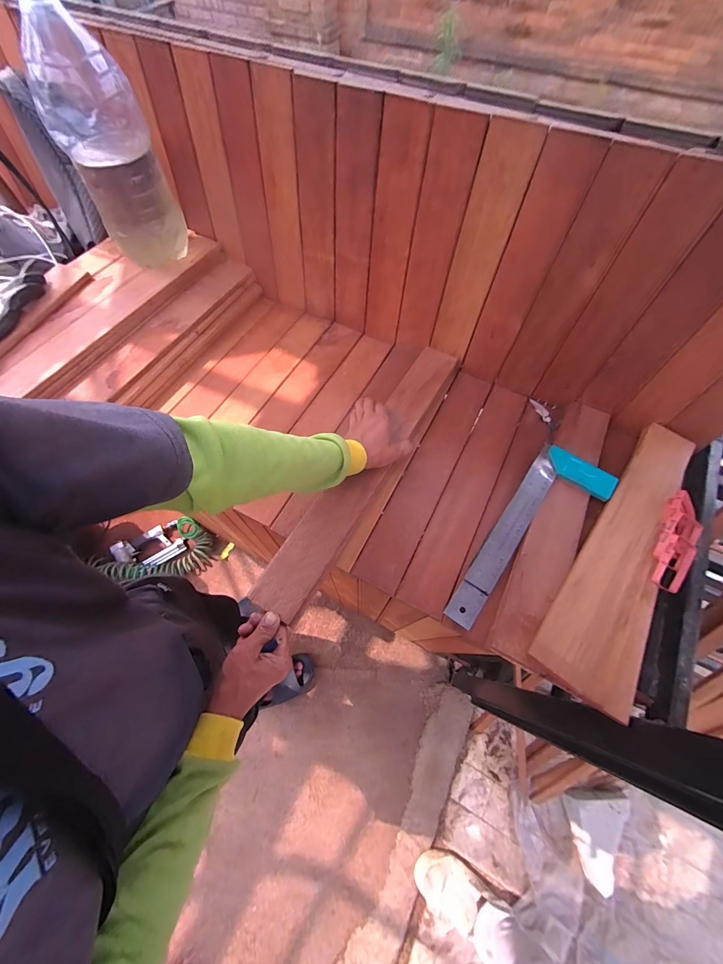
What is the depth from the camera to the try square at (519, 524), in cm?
47.1
